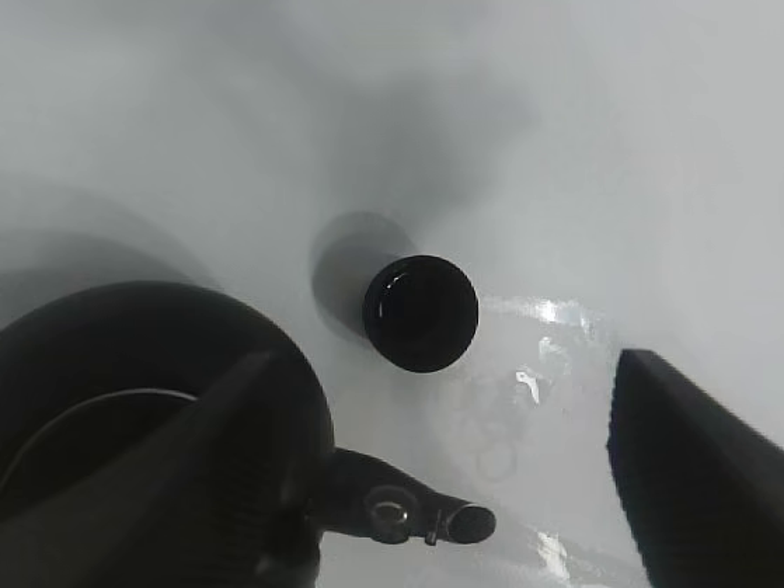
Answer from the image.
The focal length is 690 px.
Check: the spout lies to the left of the end effector? True or false?
True

Along the gripper's axis, how far is the spout ahead of the jaws, in inches?
3.4 inches

How far left or right should I steer the arm to line up with the kettle, in inches?
Left: 1.3 inches

How far is the spout displaced vertically from the end effector's aim, in the end effector frame, in inches?
Down: 3.9 inches

